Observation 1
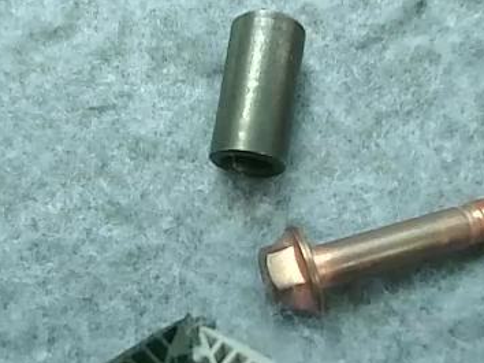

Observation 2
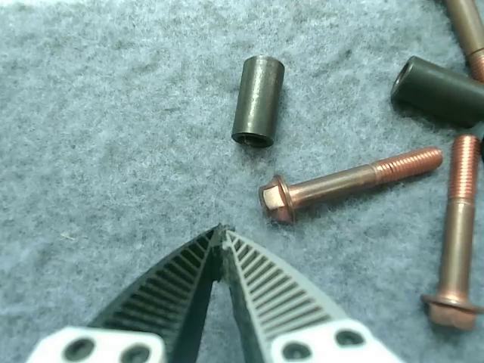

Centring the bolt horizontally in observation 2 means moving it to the left.
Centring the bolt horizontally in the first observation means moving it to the left.
